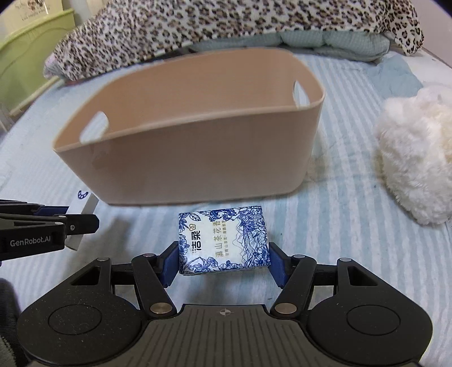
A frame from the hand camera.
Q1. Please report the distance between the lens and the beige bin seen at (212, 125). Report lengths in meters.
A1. It's roughly 0.145 m from the lens.

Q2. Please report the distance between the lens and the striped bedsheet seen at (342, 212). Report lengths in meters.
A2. It's roughly 0.209 m from the lens.

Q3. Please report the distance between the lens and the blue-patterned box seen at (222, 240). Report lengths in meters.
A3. It's roughly 0.129 m from the lens.

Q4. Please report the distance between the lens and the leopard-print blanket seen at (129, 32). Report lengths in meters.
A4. It's roughly 0.494 m from the lens.

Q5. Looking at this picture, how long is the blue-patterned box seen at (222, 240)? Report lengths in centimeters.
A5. It measures roughly 5.6 cm.

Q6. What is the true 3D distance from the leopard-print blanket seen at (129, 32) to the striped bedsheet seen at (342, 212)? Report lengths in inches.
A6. I get 31.1 in.

